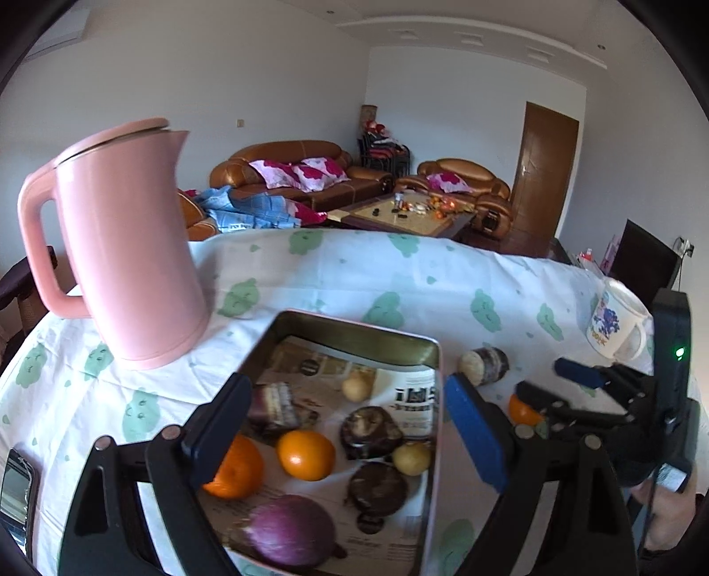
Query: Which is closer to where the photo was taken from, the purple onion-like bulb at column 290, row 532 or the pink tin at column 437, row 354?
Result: the purple onion-like bulb
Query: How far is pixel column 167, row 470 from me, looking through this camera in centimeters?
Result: 5.3 cm
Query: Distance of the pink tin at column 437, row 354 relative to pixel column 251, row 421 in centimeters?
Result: 15.9 cm
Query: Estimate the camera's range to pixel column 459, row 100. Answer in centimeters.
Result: 298.1 cm
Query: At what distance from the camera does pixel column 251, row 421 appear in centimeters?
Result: 17.5 cm
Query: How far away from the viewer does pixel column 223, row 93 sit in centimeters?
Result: 181.8 cm
